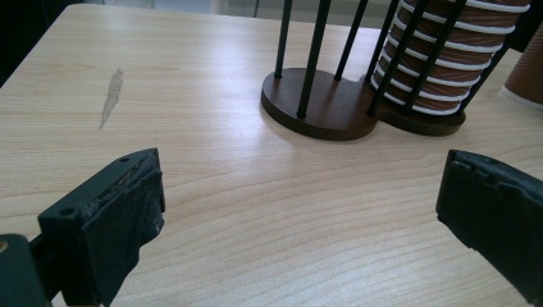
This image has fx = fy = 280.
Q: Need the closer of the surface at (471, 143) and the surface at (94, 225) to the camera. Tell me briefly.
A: That's the surface at (94, 225).
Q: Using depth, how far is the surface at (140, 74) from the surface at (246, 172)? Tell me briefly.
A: Looks like 6 inches.
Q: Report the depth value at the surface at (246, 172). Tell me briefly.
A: The surface at (246, 172) sits about 7 inches away.
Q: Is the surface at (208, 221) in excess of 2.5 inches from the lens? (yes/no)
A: Yes
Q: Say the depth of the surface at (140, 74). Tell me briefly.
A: Somewhere near 10 inches.
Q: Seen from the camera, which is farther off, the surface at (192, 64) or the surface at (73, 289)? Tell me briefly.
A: The surface at (192, 64) is the more distant one.
